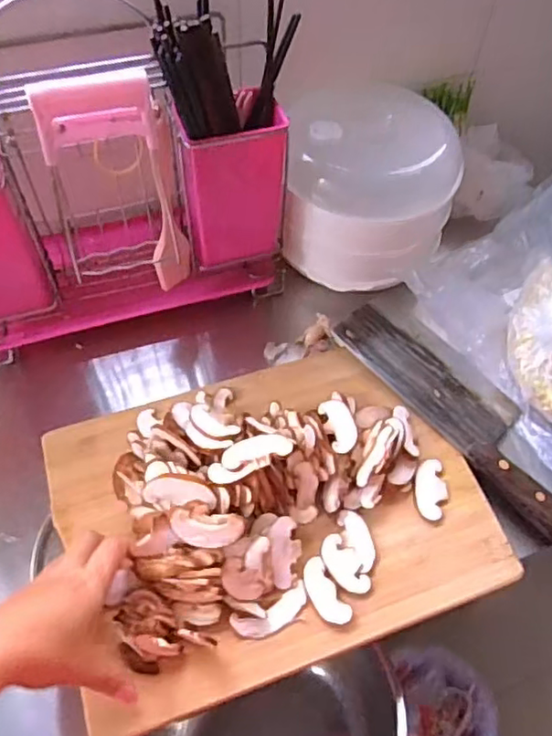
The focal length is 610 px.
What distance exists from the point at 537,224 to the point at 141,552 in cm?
55.7

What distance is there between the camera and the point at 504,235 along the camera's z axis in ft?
2.304

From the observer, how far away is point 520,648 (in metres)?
1.353

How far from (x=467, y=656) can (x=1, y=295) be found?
129.1cm

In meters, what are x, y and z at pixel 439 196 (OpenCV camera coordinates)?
(0.165, -0.173, 0.604)

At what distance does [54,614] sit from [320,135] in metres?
0.466

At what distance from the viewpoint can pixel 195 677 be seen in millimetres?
463

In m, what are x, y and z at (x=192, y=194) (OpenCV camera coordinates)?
(-0.074, -0.154, 0.532)

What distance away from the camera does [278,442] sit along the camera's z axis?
479 mm

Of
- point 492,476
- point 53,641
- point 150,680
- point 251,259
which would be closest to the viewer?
point 53,641

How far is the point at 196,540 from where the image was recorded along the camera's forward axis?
464 mm

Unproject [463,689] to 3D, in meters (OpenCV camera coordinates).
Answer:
(0.299, 0.511, 0.981)

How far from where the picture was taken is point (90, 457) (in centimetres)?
54.6

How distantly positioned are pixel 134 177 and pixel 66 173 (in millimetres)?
54

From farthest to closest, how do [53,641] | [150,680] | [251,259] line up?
[251,259] > [150,680] > [53,641]

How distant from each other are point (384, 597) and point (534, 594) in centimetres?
104.1

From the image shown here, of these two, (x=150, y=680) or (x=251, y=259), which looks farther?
(x=251, y=259)

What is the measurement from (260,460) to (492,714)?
755 millimetres

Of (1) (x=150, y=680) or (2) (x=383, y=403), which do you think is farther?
(2) (x=383, y=403)

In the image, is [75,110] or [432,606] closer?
[75,110]

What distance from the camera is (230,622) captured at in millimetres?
474

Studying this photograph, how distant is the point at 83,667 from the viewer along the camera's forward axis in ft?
1.342

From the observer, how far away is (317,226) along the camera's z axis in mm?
620
